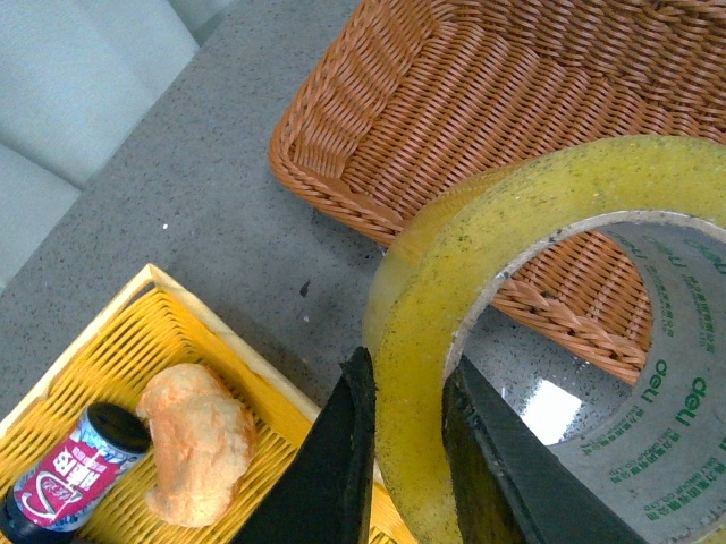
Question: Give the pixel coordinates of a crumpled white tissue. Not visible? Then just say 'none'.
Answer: none

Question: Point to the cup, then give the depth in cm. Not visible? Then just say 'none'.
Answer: none

